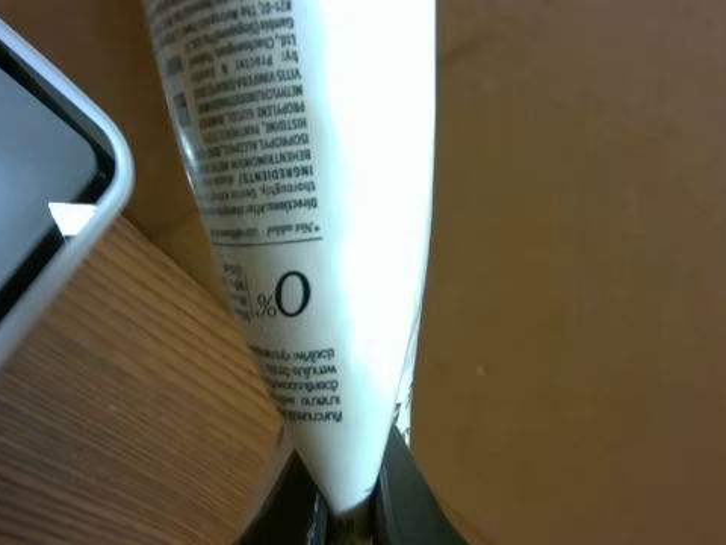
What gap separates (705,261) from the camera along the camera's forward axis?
26.0cm

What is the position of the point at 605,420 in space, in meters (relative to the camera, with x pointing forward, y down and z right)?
(0.352, 0.105, 0.173)

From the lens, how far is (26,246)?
14.3cm

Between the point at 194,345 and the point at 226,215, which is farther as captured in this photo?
the point at 194,345

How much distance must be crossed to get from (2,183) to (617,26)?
0.223 meters

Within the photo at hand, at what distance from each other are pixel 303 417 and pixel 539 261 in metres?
0.232

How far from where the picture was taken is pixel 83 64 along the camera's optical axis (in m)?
0.221

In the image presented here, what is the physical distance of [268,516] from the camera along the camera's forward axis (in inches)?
2.37

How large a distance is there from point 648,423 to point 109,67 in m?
0.394

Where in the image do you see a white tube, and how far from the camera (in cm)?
(312, 214), 6.2 cm

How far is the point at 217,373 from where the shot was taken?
0.281 metres

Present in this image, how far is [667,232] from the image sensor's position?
9.92 inches

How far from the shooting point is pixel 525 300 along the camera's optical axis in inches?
11.54

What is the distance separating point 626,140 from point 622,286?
0.092 metres

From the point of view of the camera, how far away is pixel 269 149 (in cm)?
6.1

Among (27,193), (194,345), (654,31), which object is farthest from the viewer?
(194,345)

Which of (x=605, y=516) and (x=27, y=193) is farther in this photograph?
(x=605, y=516)

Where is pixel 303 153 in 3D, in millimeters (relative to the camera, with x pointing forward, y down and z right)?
(61, -15, -7)
